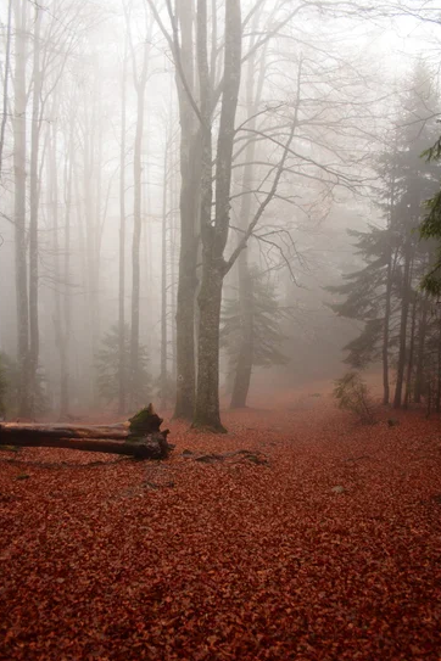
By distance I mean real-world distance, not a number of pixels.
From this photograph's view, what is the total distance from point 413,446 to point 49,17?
775 inches

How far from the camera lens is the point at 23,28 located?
13421mm

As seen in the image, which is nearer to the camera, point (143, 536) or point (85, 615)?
point (85, 615)

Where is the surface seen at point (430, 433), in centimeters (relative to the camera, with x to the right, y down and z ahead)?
(487, 240, 894)

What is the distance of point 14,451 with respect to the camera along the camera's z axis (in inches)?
222

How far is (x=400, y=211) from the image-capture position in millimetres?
12312

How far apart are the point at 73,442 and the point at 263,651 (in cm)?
380

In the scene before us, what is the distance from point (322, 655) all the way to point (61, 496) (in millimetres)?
2922

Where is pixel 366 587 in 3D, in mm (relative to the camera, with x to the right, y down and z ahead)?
(1079, 1903, 2869)

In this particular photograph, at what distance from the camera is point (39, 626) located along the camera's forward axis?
2.33 m

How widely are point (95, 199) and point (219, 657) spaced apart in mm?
34722

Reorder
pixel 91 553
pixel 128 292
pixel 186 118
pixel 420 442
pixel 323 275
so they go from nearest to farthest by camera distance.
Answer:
pixel 91 553 → pixel 420 442 → pixel 186 118 → pixel 323 275 → pixel 128 292

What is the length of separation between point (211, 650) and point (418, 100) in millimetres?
14710

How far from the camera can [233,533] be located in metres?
3.56

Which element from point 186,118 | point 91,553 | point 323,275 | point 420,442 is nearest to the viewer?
point 91,553

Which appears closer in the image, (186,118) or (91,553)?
(91,553)

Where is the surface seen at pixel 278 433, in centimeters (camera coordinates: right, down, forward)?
(152, 271, 1016)

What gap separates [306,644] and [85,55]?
2456 centimetres

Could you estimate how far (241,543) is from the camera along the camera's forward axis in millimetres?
3409

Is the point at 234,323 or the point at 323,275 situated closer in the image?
the point at 234,323

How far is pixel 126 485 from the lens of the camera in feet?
14.8

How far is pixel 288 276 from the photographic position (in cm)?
2711

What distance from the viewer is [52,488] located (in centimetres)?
431
